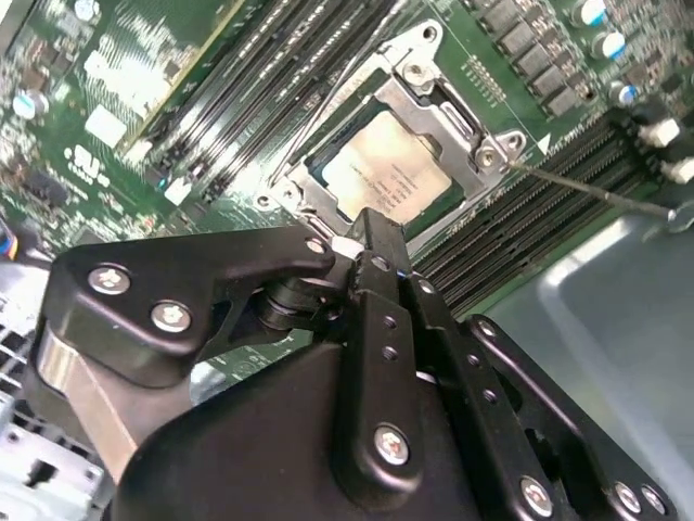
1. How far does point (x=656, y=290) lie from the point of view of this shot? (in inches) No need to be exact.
Depth: 7 inches.
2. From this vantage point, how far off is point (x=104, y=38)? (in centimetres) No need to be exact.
Point (x=104, y=38) sits about 16 centimetres away.
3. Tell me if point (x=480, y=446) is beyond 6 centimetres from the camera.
Yep.
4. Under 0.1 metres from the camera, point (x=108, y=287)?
Yep.
